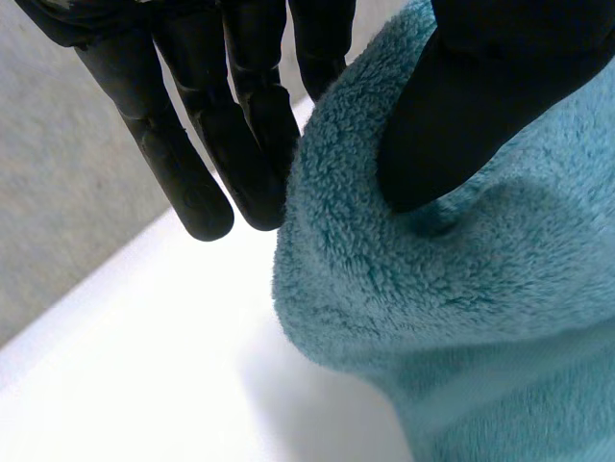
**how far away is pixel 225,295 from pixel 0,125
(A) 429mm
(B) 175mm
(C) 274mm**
A

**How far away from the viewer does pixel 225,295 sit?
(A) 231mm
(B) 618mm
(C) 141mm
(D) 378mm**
D

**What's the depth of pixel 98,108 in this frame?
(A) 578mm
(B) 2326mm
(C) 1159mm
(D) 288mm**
A

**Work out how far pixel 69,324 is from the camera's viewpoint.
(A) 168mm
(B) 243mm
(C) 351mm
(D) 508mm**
D

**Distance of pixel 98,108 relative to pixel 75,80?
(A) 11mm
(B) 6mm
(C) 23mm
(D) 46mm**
D

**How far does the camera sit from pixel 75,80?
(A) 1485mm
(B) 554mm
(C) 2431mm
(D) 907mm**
B

